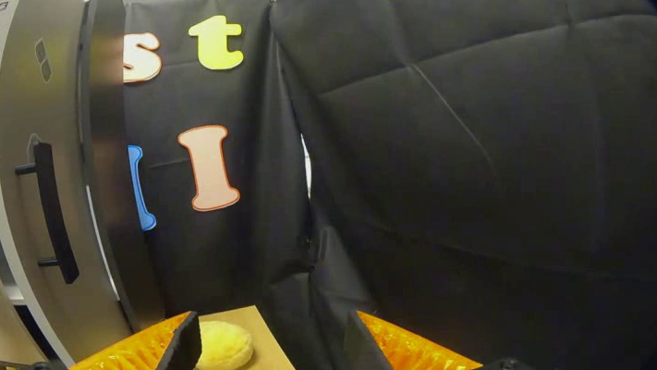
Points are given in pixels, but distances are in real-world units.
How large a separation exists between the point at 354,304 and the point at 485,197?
0.696 m

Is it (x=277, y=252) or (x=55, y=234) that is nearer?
(x=55, y=234)

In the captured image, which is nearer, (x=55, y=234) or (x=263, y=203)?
(x=55, y=234)

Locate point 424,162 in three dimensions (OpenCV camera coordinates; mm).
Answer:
(191, -50, 564)

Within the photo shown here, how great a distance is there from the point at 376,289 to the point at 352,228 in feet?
0.758

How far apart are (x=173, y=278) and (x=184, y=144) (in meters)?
0.575

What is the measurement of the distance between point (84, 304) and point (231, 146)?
35.15 inches

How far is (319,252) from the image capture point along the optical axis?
1.129 metres

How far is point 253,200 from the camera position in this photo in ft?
3.680

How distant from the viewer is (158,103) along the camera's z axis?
929 millimetres

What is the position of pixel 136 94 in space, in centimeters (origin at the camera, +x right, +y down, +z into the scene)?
(-69.3, -39.3, 88.4)

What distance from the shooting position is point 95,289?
301mm

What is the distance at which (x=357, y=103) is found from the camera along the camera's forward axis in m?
0.703

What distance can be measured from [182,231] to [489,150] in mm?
987

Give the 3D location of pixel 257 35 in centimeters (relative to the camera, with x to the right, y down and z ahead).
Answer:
(-27.8, -74.3, 111.7)

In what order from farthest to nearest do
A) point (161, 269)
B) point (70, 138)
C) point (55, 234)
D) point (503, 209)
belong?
point (161, 269) → point (503, 209) → point (70, 138) → point (55, 234)

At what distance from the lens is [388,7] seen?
0.532 metres

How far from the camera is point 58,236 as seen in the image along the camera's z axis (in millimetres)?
181

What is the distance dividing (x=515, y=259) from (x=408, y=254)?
0.293 meters

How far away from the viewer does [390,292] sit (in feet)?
2.578

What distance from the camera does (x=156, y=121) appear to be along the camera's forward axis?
3.038 feet

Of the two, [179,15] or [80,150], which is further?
[179,15]

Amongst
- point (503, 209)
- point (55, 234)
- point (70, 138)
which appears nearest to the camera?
point (55, 234)
